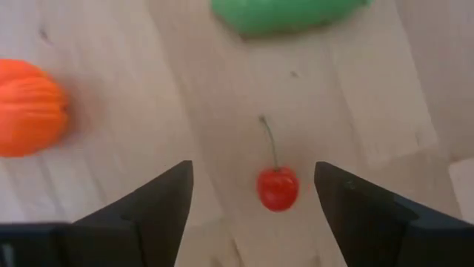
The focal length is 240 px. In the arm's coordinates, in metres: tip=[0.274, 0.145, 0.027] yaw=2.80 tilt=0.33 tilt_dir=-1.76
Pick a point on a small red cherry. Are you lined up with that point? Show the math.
Small red cherry: pixel (278, 188)
Spot straight below the gripper: (256, 159)
Offset right in the picture ≈ 0.013 m
Offset up in the picture ≈ -0.015 m
Picture right, in the arm's axes = (cos(yaw), sin(yaw)) = (cos(2.80), sin(2.80)) = (-0.942, 0.335)
Picture up, in the arm's axes = (-sin(yaw), cos(yaw)) = (-0.335, -0.942)
Move = offset right × picture right + offset up × picture up = 0.013 × (-0.942, 0.335) + (-0.015) × (-0.335, -0.942) = (-0.007, 0.018) m
New position = tip + move = (0.274, 0.145) + (-0.007, 0.018) = (0.267, 0.163) m
Distance to move = √((-0.007)² + 0.018²) = 0.019 m
Lined up (within 0.02 m)? 0.019 < 0.02, so yes
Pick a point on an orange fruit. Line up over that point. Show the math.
Orange fruit: pixel (30, 107)
Spot straight below the gripper: (256, 159)
Offset right in the picture ≈ -0.112 m
Offset up in the picture ≈ 0.029 m
Picture right, in the arm's axes = (cos(yaw), sin(yaw)) = (cos(2.80), sin(2.80)) = (-0.942, 0.335)
Picture up, in the arm's axes = (-sin(yaw), cos(yaw)) = (-0.335, -0.942)
Move = offset right × picture right + offset up × picture up = -0.112 × (-0.942, 0.335) + 0.029 × (-0.335, -0.942) = (0.096, -0.065) m
New position = tip + move = (0.274, 0.145) + (0.096, -0.065) = (0.370, 0.080) m
Distance to move = √(0.096² + (-0.065)²) = 0.116 m
Already lined up (within 0.02 m)? 0.116 ≥ 0.02, so no
